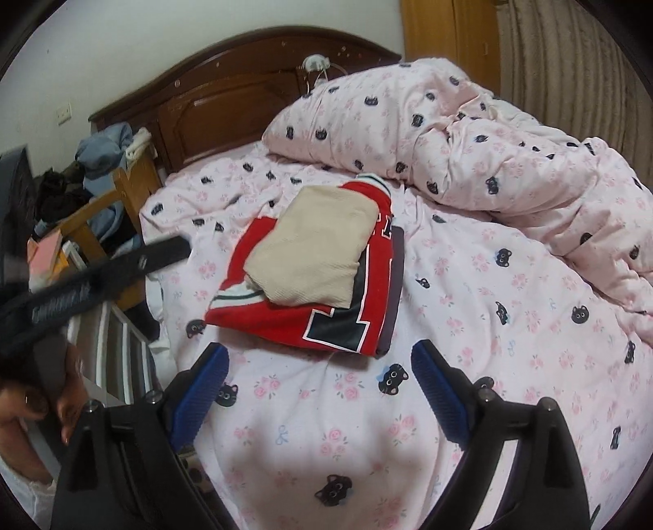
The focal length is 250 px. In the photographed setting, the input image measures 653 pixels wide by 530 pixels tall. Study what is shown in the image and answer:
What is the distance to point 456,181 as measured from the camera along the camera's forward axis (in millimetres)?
383

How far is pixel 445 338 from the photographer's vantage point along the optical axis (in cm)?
24.0

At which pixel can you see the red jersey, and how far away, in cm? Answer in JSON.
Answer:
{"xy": [261, 314], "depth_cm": 24.0}

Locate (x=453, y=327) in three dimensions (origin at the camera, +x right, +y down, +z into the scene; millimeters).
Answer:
(152, 61, 254)

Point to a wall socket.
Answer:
[63,112]

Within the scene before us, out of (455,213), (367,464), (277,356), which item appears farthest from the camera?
(455,213)

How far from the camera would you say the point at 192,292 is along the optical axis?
321 mm

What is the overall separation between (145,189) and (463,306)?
862mm

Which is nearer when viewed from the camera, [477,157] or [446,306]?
[446,306]

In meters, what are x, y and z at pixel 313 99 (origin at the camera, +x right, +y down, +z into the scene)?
(-0.016, -0.444, 0.528)

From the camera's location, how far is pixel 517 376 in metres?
0.197

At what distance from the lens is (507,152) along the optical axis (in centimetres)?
30.9

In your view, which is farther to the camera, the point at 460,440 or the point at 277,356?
the point at 277,356

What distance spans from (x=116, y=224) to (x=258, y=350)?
68.2 centimetres

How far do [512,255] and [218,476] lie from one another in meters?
0.491

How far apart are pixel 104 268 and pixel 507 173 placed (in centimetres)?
50.1

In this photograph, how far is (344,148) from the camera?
20.68 inches

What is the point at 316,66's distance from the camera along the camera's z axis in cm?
91.1

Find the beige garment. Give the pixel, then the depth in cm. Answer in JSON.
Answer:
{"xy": [314, 252], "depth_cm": 24.9}

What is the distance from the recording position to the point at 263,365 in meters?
0.249

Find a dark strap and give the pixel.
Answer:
[102,277]
